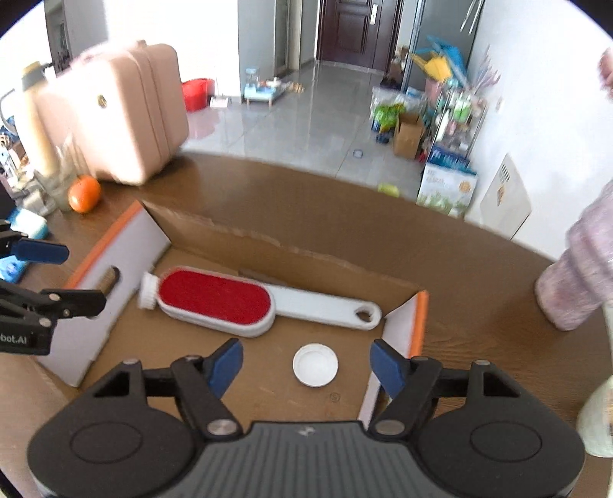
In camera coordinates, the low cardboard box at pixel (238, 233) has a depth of 0.276 m.
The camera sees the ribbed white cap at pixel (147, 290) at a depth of 0.268 m.
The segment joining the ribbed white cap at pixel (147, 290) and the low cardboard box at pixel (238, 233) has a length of 0.116 m.
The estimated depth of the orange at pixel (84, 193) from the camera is 0.353 m.
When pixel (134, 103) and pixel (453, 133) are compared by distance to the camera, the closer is pixel (134, 103).
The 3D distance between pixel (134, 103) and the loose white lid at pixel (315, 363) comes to 0.413 m.
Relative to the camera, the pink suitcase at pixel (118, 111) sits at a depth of 0.282 m.
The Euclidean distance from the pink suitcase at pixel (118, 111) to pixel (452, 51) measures 2.299 m.
